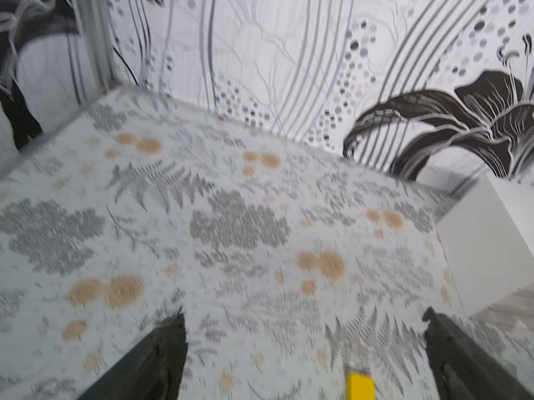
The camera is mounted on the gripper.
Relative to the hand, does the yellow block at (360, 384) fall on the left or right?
Right.
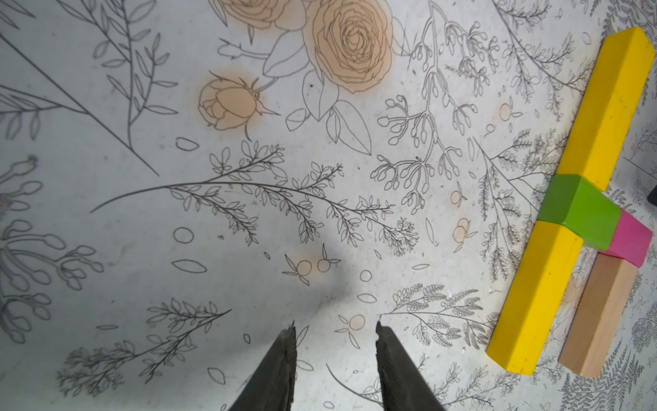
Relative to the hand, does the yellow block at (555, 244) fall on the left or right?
Right.
